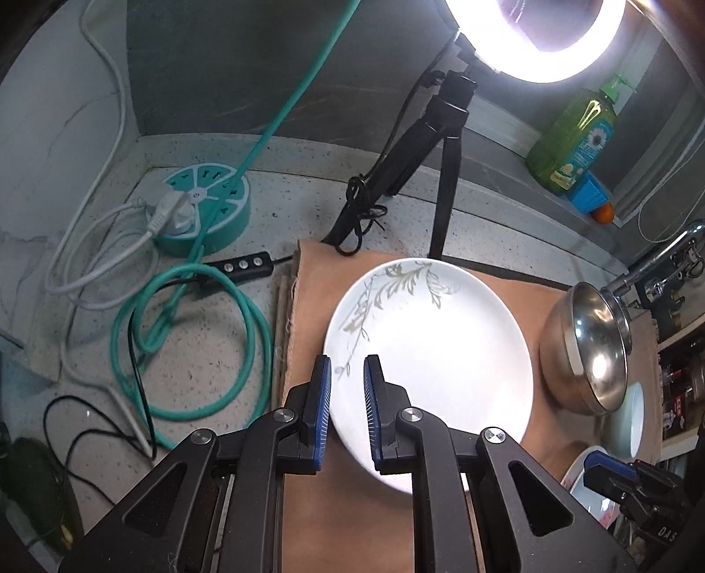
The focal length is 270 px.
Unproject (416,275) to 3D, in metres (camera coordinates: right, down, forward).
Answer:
(0.056, -0.014, 0.218)

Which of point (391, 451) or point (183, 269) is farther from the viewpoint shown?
point (183, 269)

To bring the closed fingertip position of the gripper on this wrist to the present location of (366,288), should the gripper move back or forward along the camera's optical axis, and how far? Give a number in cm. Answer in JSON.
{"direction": "forward", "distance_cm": 6.4}

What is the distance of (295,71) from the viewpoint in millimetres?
210

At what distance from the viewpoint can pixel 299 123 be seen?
26.6 cm

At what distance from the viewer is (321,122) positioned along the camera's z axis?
26.6 cm

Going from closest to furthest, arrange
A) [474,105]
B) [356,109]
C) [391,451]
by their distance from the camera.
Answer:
[391,451] → [356,109] → [474,105]

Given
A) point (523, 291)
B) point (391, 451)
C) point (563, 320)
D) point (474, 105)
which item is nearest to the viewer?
point (391, 451)

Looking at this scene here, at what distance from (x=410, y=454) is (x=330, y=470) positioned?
0.361ft

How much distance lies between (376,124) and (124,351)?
346mm

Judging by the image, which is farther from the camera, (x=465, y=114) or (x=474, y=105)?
(x=474, y=105)

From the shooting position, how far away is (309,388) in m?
0.095

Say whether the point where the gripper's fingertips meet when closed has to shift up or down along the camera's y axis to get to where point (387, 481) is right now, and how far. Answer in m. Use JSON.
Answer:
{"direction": "down", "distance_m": 0.076}

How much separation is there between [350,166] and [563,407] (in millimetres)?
371

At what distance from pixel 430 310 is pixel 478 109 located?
1.188 feet

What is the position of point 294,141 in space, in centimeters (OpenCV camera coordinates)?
(-6.4, -18.0, 28.2)

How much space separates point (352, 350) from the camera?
7.27 inches

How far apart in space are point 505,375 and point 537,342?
0.093 m

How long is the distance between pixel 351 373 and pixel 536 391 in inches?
7.77

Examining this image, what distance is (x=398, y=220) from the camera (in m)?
0.322

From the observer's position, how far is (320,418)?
79 mm

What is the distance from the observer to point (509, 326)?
20.8cm

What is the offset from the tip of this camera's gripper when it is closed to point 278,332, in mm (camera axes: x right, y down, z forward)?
(-52, -5, 66)

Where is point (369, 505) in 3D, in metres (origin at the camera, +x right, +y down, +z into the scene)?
(0.014, 0.143, 0.140)

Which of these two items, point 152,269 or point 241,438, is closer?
point 241,438

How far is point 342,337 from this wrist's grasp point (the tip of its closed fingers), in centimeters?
4.9

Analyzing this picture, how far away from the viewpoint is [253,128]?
0.870 ft
